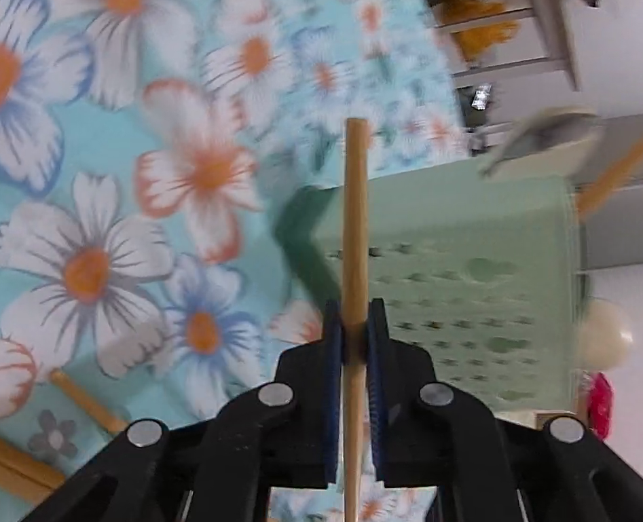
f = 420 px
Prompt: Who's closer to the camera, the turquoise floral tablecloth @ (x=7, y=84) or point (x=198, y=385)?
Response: The turquoise floral tablecloth @ (x=7, y=84).

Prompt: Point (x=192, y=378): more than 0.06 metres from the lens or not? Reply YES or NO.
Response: YES.

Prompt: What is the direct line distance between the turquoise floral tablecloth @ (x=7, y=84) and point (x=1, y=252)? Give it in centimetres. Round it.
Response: 5 centimetres.

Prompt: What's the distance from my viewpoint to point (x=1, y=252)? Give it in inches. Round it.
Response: 4 inches.

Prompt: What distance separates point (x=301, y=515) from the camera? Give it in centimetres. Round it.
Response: 20 centimetres.

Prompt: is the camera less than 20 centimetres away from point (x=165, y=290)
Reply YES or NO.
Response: YES.

